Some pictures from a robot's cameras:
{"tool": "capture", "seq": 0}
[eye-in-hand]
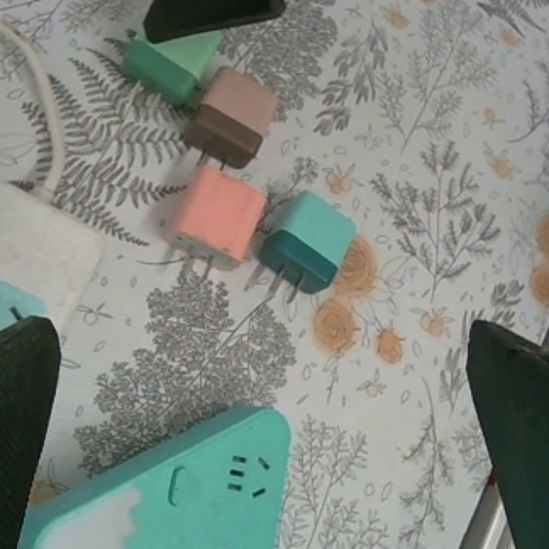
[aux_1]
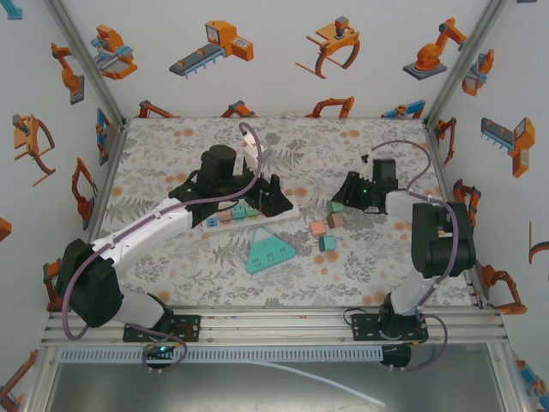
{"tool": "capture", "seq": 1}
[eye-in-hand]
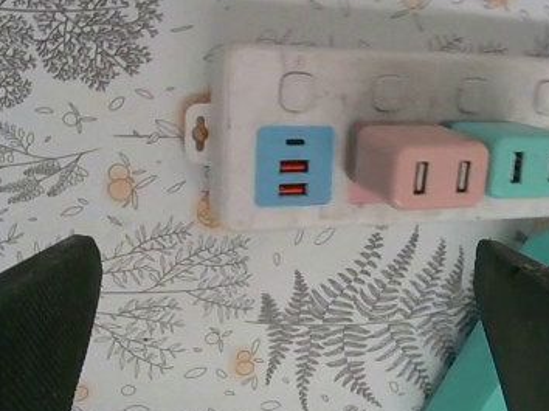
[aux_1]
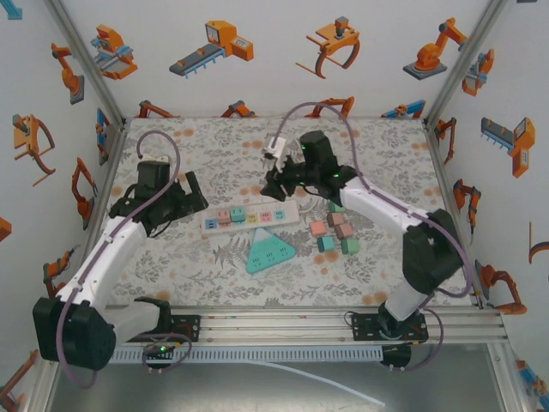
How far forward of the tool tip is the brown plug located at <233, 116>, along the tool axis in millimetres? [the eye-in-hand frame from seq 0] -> 213
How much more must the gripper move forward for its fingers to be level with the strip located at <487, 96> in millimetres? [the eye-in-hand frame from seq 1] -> 125
